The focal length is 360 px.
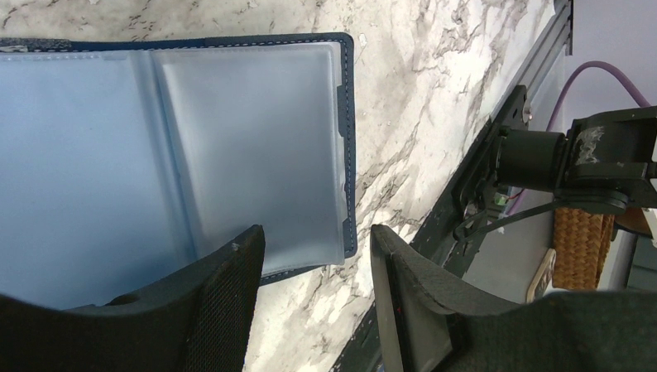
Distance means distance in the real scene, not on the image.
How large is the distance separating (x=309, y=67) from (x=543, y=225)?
0.682 meters

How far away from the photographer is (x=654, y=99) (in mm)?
533

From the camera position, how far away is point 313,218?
16.1 centimetres

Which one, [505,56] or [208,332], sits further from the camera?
[505,56]

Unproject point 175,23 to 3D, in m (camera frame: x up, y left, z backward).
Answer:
(0.060, 0.056, -0.133)

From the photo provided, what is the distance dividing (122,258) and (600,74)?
27.29 inches

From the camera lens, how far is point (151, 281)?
130 mm

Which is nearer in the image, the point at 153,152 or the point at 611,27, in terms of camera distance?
the point at 153,152

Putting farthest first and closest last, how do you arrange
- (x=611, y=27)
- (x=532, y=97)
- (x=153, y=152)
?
(x=611, y=27)
(x=532, y=97)
(x=153, y=152)

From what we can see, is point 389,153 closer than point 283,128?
No

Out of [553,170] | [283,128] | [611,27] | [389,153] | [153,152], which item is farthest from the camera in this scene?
[611,27]

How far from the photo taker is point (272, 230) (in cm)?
15.5

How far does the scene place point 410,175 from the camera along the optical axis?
0.278 metres

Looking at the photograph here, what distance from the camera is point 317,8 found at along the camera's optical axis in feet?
0.595

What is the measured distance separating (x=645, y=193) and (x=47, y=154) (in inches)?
15.27

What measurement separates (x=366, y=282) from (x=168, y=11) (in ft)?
0.664

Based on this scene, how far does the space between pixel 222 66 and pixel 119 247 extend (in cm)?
7.1

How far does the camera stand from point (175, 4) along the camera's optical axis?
0.132 meters

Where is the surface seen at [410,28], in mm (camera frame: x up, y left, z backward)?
(108, -56, -244)

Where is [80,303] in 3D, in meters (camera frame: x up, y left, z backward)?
(-0.038, 0.080, -0.116)

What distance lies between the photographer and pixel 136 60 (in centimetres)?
11.4

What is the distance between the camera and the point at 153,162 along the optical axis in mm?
123
